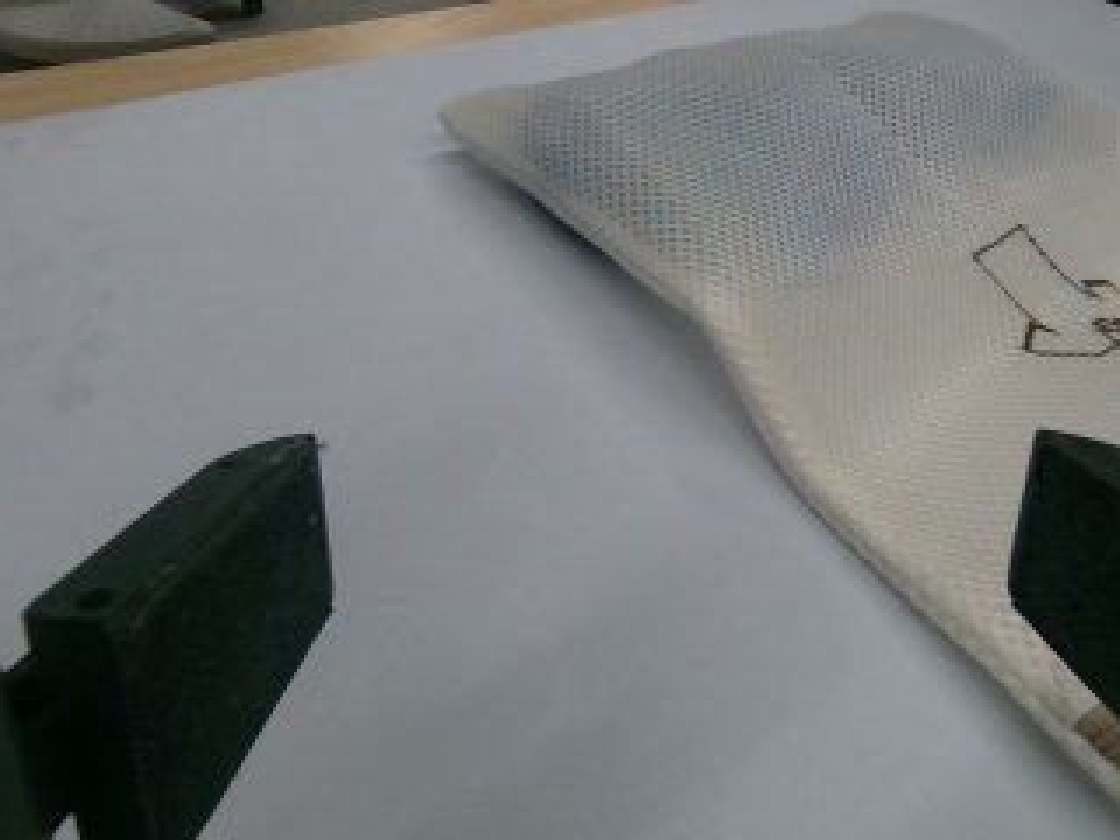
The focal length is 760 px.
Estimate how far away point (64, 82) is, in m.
0.347
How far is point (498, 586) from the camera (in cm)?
18.3
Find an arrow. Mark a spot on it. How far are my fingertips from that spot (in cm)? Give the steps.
Where the fingertips would meet: pixel (653, 470), depth ~ 11.4 cm
Arrow: pixel (1086, 320), depth ~ 26.9 cm
Ahead = object depth - fingertip depth = 26.9 - 11.4 = 15.5 cm
Right of the fingertips ~ 16.8 cm
Down from the fingertips ~ -4.3 cm
Total distance = sqrt(ahead**2 + right**2 + down**2) = sqrt(15.5**2 + 16.8**2 + (-4.3)**2) = 23.3 cm
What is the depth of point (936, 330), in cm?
25.0
